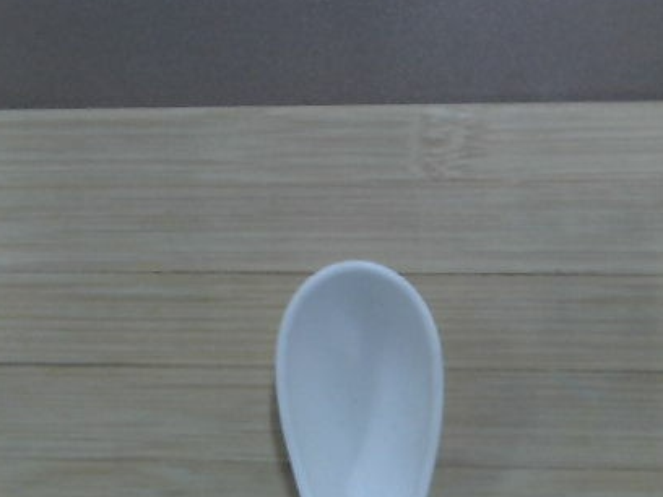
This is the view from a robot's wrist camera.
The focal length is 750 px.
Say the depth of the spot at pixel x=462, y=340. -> The spot at pixel x=462, y=340 sits about 17.6 cm away.
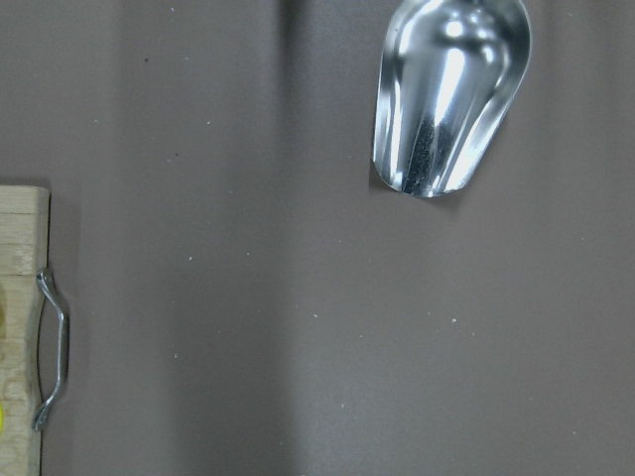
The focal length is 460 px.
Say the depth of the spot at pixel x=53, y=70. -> The spot at pixel x=53, y=70 sits about 35.2 cm away.
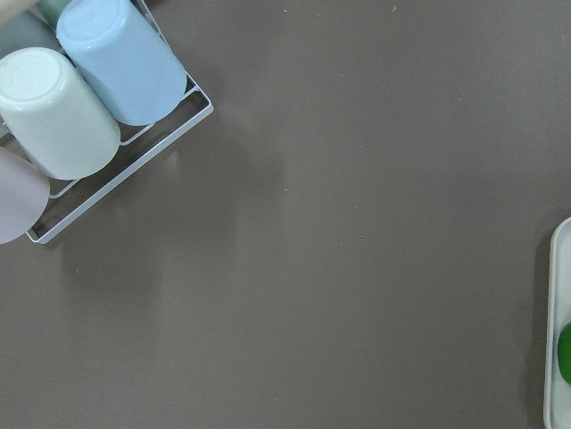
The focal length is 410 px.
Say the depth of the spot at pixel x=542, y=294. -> The spot at pixel x=542, y=294 sits about 39.1 cm away.
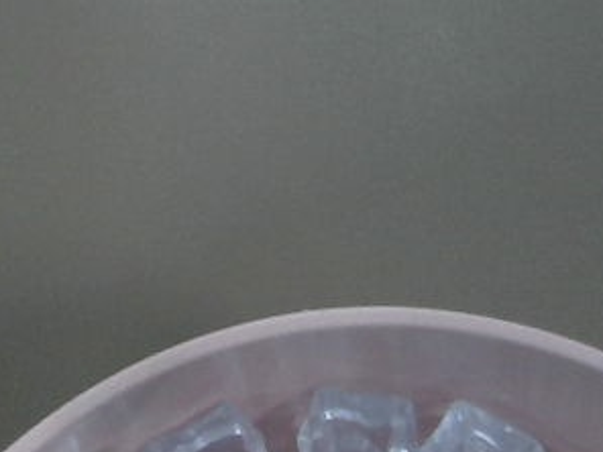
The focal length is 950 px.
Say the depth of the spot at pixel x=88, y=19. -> The spot at pixel x=88, y=19 sits about 29.2 cm away.
